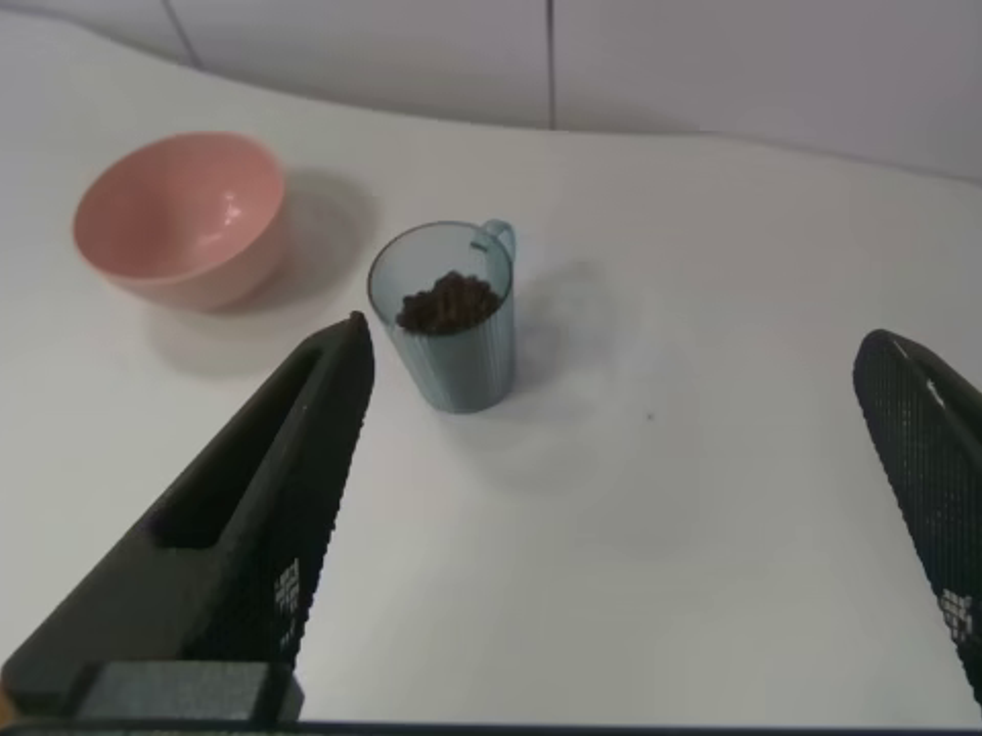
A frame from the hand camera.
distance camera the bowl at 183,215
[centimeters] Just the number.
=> 52.2
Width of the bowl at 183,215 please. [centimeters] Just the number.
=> 14.6
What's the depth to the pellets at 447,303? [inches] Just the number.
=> 16.5
